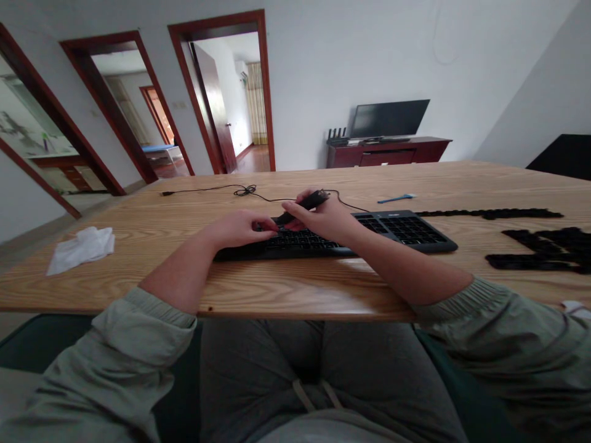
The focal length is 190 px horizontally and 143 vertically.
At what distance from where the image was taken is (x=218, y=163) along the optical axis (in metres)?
2.61

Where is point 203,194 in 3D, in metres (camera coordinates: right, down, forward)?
(-0.311, -0.119, 0.596)

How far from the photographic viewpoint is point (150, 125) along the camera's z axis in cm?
452.4

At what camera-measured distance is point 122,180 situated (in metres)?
2.24

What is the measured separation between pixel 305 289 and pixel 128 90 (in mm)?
6971

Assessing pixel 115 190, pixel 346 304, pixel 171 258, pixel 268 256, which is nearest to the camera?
pixel 171 258

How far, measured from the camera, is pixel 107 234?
37.6 cm

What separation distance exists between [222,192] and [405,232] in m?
0.52

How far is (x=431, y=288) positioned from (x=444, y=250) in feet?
0.57

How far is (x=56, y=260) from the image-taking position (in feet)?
1.00

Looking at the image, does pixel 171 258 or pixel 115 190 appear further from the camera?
pixel 115 190

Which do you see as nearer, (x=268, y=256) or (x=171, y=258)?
(x=171, y=258)

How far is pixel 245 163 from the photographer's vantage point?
4441 millimetres

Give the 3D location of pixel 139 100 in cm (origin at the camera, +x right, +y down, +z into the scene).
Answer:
(-400.6, -412.3, 420.1)

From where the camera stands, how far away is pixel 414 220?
432 mm

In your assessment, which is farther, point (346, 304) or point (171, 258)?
point (346, 304)

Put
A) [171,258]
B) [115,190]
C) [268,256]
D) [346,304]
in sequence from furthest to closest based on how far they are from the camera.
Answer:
[115,190]
[268,256]
[346,304]
[171,258]

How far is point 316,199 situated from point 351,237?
0.08 meters

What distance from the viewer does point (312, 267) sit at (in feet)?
1.06

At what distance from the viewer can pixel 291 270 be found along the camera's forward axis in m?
0.31

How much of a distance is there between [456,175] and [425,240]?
50.7 centimetres

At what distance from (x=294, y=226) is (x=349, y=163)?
2.31 meters

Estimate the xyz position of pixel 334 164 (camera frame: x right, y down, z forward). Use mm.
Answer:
(439, -888, 2350)
